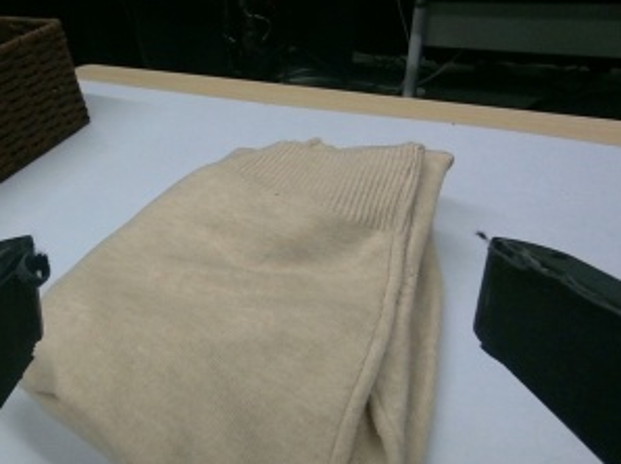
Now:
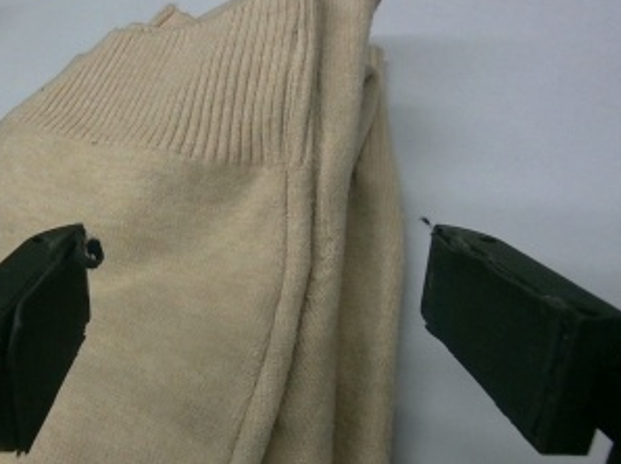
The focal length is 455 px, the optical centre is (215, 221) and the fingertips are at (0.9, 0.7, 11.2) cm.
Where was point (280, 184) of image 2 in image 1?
[388, 240]
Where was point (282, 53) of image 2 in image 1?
[400, 177]
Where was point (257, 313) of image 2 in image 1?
[372, 298]
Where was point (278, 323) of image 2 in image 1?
[385, 305]
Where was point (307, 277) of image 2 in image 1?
[399, 290]
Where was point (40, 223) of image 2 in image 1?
[240, 226]
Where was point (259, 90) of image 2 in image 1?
[384, 192]
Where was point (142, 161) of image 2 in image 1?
[311, 209]
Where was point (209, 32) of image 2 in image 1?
[352, 157]
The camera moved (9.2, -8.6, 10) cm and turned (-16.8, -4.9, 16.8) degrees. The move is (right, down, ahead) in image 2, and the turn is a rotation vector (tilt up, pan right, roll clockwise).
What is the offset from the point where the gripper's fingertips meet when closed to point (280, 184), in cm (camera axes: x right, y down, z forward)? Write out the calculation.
In image 1: (388, 240)
Lens distortion: small
Corrected for the turn = (388, 240) rotated by (16.8, 4.9, -16.8) degrees = (421, 41)
Disparity in y = 41 - 184 = -143 px
Pixels from centre = 41 - 221 = -180 px
Depth = (focal length × move down - pixels from centre × move ahead) / disparity = (455 × (-8.6) - (-180) × 10) / (-143) = (-3913 - (-1800)) / (-143) = -2113 / (-143) = 14.8 cm
Right of the camera = (x - centre x) × depth / focal length = (280 - 215) × 14.8 / 455 = 2.1 cm
Down from the camera = (y - centre y) × depth / focal length = (184 - 221) × 14.8 / 455 = -1.2 cm
From the fingertips = (right, down, depth) - fingertips = (2.1, -1.2, 14.8) - (0.9, 0.7, 11.2) = (1.2, -1.9, 3.6) cm
Would closing now pinch that exact spot? no
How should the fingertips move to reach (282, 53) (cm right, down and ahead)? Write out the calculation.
In image 1: (400, 177)
Lens distortion: small
Corrected for the turn = (400, 177) rotated by (16.8, 4.9, -16.8) degrees = (422, -36)
Disparity in x = 422 - 282 = 140 px
Pixels from centre = 422 - 215 = 207 px
Depth = (focal length × move right - pixels from centre × move ahead) / disparity = (455 × 9.2 - 207 × 10) / 140 = (4186 - 2070) / 140 = 2116 / 140 = 15.1 cm
Right of the camera = (x - centre x) × depth / focal length = (282 - 215) × 15.1 / 455 = 2.2 cm
Down from the camera = (y - centre y) × depth / focal length = (53 - 221) × 15.1 / 455 = -5.6 cm
From the fingertips = (right, down, depth) - fingertips = (2.2, -5.6, 15.1) - (0.9, 0.7, 11.2) = (1.3, -6.3, 3.9) cm
Would closing now pinch that exact spot? no
